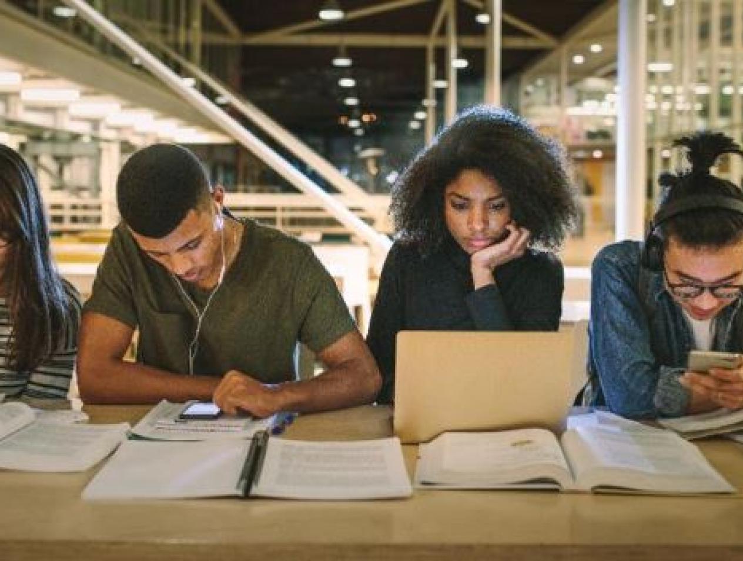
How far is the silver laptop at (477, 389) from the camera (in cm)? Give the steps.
Edges: (394, 387), (583, 376)
True span across the view ≈ 28.8 cm
Span in the image = √((583 - 394)² + (387 - 376)²) = 189 px
Focal length ≈ 980 px
Distance = focal length · true span / span in the image = 980 · 28.8 / 189 = 149.3 cm
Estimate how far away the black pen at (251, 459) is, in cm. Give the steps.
Edges: (264, 430), (243, 498)
True span across the view ≈ 9.5 cm
Span in the image = √((264 - 243)² + (498 - 430)²) = 71 px
Distance = focal length · true span / span in the image = 980 · 9.5 / 71 = 131.1 cm
